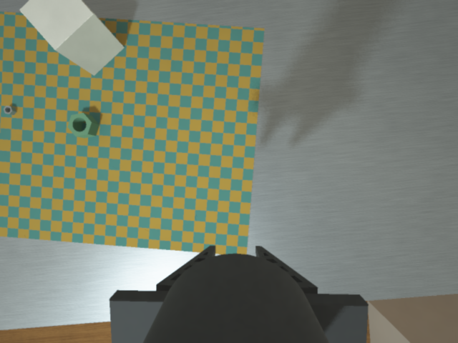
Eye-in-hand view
Q: In camera terms, does the TCP go up or down to point at the nut @ (8, 110)?
A: Up.
Q: Which direction and how far sideways to align the fingertips with the nut @ (78, 124)? Answer in centimetres.
A: 19.3 centimeters to the left.
Q: lateral delta fingertips to the nut @ (8, 110)
Answer in centimetres.
A: 28.4 centimeters to the left.
Q: What lateral correction lines the TCP up with the spot at (435, 185)? Answer in centimetres.
A: 24.6 centimeters to the right.
Q: Side offset from my fingertips to the cube? Answer in centimetres.
A: 15.6 centimeters to the left.
